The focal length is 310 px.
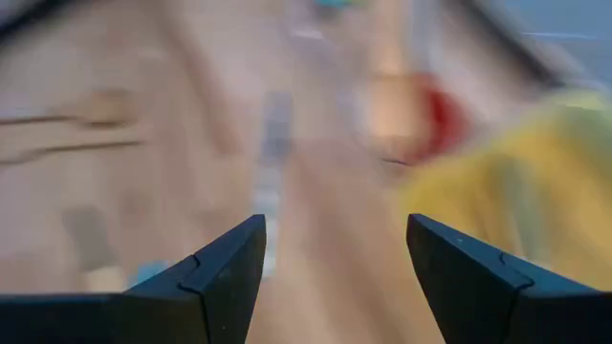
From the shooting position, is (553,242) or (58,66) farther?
(58,66)

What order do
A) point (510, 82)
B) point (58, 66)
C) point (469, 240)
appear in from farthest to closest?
point (58, 66) > point (510, 82) > point (469, 240)

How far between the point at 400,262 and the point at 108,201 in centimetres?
37.0

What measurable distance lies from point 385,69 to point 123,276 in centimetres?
37.8

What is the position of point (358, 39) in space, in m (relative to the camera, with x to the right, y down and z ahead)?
(0.061, -0.172, 0.399)

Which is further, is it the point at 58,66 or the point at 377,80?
the point at 58,66

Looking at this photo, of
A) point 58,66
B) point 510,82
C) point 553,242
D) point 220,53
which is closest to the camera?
point 553,242

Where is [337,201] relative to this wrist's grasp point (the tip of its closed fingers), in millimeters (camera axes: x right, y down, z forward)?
(18, 13, 226)

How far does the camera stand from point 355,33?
40.4 cm

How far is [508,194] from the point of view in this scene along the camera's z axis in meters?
0.297

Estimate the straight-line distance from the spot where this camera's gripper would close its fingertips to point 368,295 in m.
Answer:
0.218

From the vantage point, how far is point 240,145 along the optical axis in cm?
38.6

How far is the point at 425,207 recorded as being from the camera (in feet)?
1.022

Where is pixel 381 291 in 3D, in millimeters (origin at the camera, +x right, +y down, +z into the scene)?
(68, 115, 296)

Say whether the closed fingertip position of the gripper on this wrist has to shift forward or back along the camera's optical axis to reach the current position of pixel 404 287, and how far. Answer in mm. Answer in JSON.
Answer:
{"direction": "forward", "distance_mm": 183}

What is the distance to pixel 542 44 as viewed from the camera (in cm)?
32.4

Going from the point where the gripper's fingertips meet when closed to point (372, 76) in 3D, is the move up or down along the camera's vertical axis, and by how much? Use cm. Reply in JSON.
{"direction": "up", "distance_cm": 11.5}

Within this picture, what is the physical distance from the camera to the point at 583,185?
11.16 inches

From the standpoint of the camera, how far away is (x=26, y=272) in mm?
393

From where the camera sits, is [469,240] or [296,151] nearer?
[469,240]

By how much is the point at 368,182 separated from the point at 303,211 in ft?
0.253

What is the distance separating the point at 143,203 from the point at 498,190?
15.96 inches

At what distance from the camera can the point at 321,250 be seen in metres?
0.321

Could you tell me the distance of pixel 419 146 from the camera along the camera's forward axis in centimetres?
31.9

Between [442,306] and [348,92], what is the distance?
0.322m

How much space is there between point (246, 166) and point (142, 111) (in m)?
0.195

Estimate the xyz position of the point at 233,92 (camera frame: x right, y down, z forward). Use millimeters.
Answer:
(-103, -108, 416)
